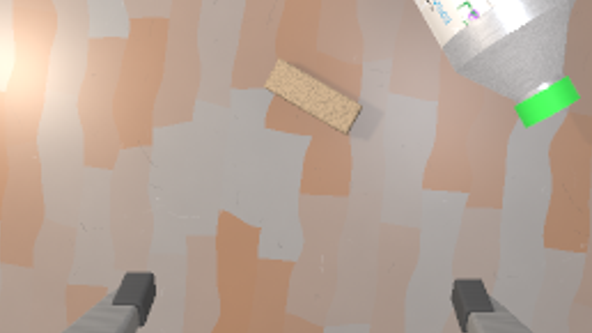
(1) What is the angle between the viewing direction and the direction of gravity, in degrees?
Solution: 8°
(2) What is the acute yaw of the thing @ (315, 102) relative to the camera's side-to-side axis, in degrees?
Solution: 30°
